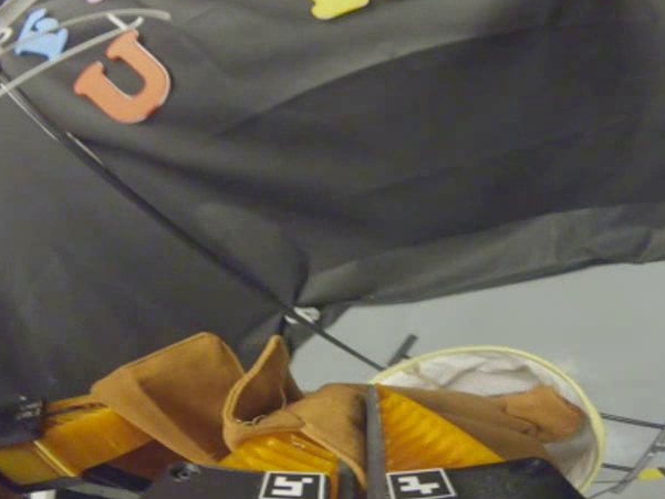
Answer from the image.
**For this image, determine the depth of the point at 257,475. (in centimetres) Reply in plain English.**
The point at 257,475 sits about 7.1 centimetres away.

**Which is farther away in this picture, the point at 569,494 or the point at 430,121? Reply in plain English.**
That would be the point at 430,121.

**How far is the point at 294,440 from where the picture was taken? (in centimetres) Reply in plain English.**
It's roughly 9.9 centimetres from the lens.

**Give the depth of the point at 308,495 relative to the camera. (in centimetres) Reply in plain English.**
It's roughly 6.4 centimetres from the lens.

**What's the range from the camera to the point at 475,123? (in centimetres) Reply in plain English.**
Roughly 79.6 centimetres.

